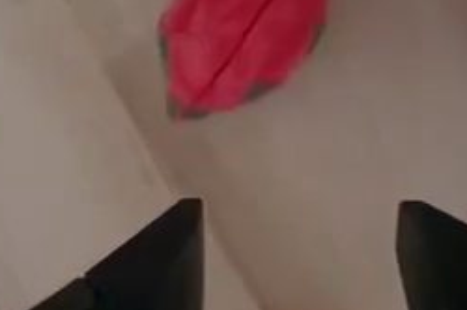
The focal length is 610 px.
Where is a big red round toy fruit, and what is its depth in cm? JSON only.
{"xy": [247, 17], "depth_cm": 18.0}
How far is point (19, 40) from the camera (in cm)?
24.1
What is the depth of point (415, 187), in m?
0.234
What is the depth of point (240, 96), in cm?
19.4
